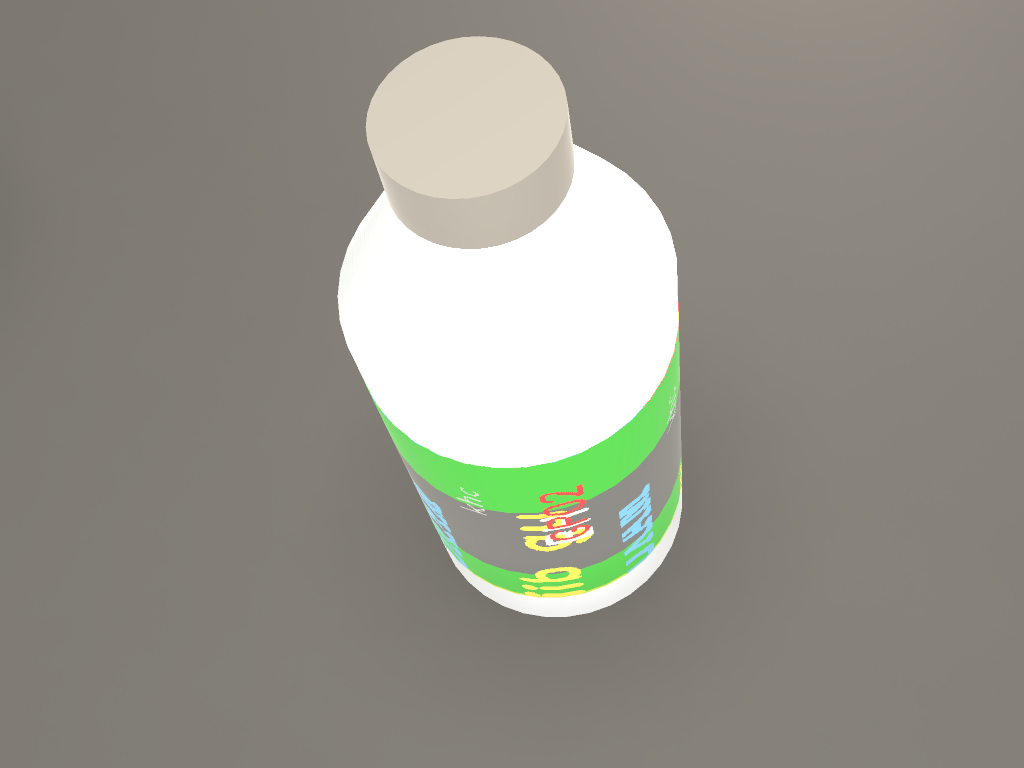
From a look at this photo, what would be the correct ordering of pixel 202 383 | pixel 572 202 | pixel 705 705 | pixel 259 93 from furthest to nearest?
pixel 259 93 → pixel 202 383 → pixel 705 705 → pixel 572 202

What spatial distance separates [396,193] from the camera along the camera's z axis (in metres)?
0.190

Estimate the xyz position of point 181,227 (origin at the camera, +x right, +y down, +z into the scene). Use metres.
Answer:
(-0.095, -0.045, 0.374)

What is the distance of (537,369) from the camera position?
211mm

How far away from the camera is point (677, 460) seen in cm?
27.9

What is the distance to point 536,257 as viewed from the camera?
0.201 meters

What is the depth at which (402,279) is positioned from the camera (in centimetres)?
20.9

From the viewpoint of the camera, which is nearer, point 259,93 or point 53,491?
point 53,491

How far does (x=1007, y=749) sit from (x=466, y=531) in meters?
0.127

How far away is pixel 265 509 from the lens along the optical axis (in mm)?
330

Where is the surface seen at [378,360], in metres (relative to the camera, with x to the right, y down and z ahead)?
(-0.023, -0.004, 0.221)

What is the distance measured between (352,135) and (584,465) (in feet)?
0.598

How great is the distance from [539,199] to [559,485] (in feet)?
0.217

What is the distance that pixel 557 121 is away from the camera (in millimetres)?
188

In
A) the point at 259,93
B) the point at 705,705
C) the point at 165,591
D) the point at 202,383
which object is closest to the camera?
the point at 705,705

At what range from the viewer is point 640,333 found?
0.713 ft

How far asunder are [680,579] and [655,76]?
153 millimetres

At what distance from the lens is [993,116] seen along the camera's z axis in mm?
357

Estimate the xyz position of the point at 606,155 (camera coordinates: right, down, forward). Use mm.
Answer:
(27, -65, 367)

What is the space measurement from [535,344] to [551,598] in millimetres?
103

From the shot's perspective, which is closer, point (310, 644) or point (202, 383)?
point (310, 644)

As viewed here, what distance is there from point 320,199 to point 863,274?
0.500 feet
